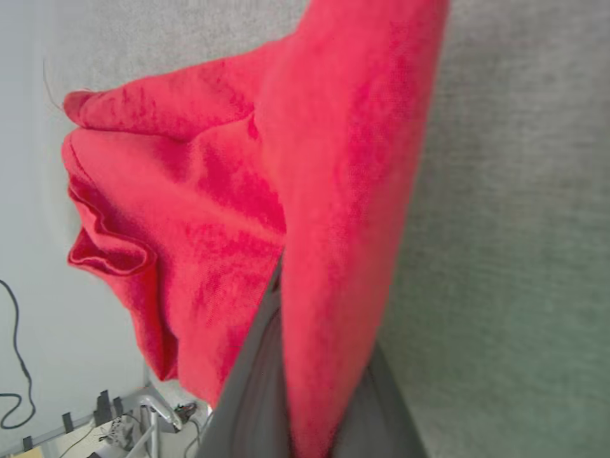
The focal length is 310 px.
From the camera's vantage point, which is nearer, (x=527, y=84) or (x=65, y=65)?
(x=527, y=84)

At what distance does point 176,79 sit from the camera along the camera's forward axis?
14.0 cm

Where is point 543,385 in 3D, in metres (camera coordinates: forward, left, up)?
(0.090, -0.071, -0.047)

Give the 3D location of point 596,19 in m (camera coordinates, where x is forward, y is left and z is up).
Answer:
(0.068, -0.069, 0.050)

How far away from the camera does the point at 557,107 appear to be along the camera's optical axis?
76 millimetres

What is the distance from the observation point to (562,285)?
8.2cm

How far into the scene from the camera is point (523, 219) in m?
0.085

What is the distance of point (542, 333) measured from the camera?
8.7cm

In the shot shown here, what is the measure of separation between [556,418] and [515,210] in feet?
0.211

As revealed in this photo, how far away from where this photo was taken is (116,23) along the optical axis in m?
0.224

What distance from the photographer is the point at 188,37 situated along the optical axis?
167 millimetres

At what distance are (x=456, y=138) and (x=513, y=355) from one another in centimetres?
6.9

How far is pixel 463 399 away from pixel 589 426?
3.5cm

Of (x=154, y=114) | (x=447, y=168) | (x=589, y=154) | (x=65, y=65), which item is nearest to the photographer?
(x=589, y=154)

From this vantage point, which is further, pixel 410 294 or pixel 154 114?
pixel 154 114

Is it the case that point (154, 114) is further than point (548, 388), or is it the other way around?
point (154, 114)

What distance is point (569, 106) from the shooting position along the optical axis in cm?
7.4

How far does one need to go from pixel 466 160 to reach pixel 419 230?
0.026 m

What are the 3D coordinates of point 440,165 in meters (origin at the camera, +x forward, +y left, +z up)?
(0.096, -0.042, 0.020)

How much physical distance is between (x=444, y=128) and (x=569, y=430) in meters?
0.098

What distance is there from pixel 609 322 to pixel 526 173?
0.044 metres

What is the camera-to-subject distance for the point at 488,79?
8.4 cm

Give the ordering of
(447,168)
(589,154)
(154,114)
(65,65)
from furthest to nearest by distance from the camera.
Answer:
(65,65) > (154,114) > (447,168) > (589,154)
